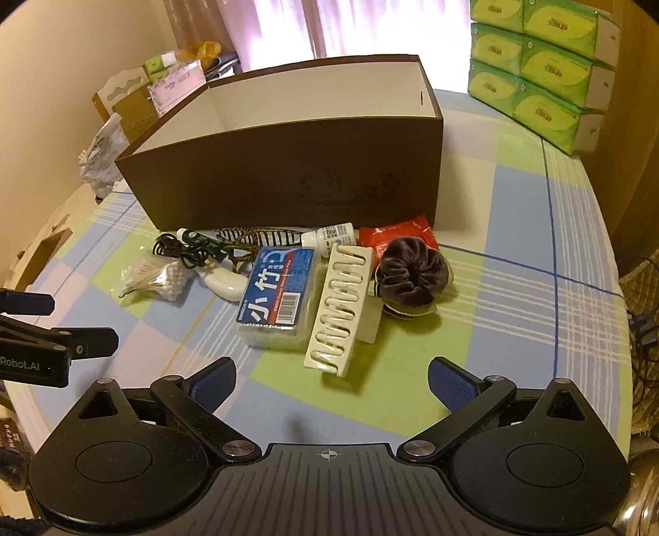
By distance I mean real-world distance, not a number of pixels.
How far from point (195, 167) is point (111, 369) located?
22.5 cm

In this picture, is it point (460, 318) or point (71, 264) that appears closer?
point (460, 318)

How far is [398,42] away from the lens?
3.255ft

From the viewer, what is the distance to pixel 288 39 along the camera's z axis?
117.4 cm

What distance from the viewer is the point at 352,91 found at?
0.391 m

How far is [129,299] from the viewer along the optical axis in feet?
0.994

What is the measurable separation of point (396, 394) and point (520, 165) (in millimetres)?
331

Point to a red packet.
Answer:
(396,234)

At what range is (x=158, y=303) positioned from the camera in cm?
29.0

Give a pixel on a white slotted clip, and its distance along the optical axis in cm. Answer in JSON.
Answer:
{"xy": [340, 311], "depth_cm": 19.2}

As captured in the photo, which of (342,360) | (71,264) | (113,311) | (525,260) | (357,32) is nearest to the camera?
(342,360)

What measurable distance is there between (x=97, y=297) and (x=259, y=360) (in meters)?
0.259

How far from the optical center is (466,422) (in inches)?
2.56

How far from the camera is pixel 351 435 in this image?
0.183 meters

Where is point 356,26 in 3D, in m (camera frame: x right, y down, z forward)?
(0.133, -1.139, 0.994)

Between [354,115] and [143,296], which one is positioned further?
[354,115]

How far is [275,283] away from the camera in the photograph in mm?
235

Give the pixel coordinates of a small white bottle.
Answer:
[330,236]

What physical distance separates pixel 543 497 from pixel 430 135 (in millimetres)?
232

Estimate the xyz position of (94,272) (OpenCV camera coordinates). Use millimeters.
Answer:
(-326, -18, 345)

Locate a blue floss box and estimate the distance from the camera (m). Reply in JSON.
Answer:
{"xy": [280, 296], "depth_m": 0.225}

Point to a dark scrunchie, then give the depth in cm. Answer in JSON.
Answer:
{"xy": [412, 276], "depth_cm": 22.2}
